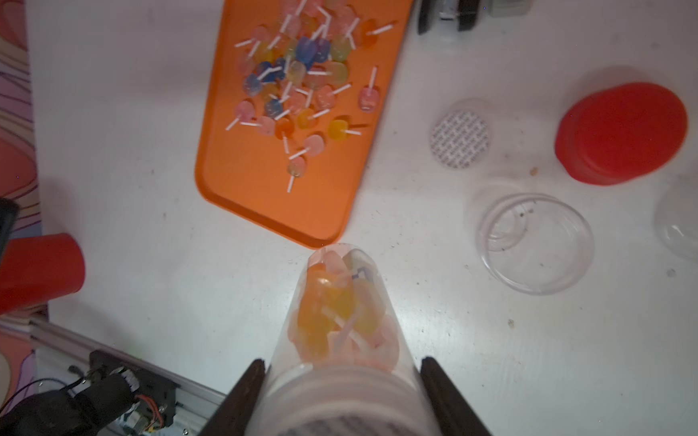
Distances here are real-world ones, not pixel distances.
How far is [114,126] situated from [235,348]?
1.220 feet

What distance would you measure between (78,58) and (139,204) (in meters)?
0.251

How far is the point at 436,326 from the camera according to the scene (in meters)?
0.285

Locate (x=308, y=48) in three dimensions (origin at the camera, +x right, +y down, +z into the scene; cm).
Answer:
(-4.4, -16.9, 28.9)

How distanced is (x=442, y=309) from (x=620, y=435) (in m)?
0.177

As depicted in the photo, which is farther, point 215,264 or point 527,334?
point 215,264

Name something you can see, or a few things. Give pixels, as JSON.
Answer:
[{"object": "tilted jar", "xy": [341, 305]}]

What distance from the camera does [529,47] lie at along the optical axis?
23.8 cm

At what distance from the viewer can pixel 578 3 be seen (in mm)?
225

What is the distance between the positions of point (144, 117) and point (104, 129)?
9.7 centimetres

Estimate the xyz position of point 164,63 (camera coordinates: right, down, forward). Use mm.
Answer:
(-257, -201, 374)

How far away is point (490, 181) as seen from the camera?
10.13 inches

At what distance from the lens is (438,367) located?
0.086m

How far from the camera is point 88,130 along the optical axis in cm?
44.1

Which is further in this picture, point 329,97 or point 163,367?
point 163,367

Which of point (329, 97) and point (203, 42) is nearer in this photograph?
point (329, 97)

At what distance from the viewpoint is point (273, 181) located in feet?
1.080

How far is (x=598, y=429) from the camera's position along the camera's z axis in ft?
0.806
